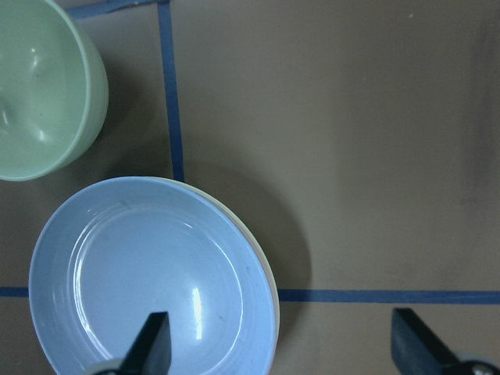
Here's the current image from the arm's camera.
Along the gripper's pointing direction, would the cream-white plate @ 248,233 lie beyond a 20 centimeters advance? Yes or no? no
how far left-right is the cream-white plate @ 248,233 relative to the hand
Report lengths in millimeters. 15 millimeters to the left
